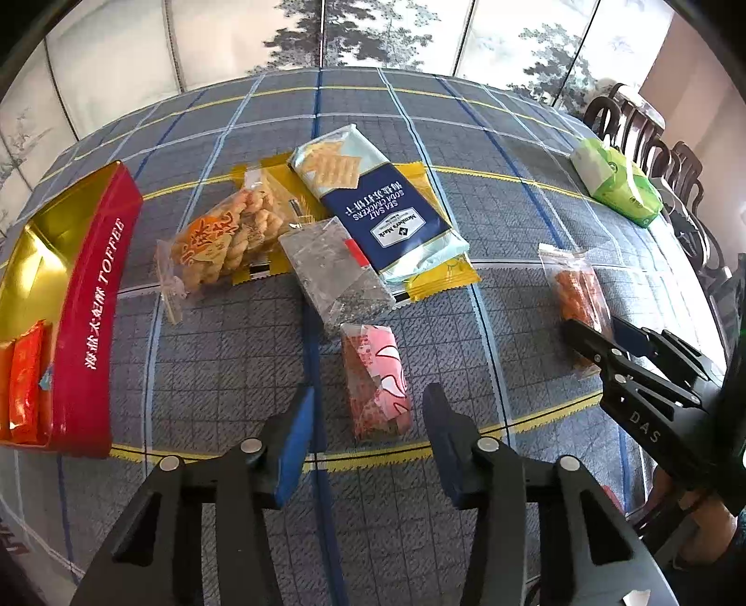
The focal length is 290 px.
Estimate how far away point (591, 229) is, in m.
0.229
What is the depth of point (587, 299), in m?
0.159
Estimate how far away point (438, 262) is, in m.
0.159
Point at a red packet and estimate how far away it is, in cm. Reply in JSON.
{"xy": [376, 386], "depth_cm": 11.3}
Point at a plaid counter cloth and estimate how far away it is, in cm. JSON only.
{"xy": [369, 529], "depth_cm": 11.0}
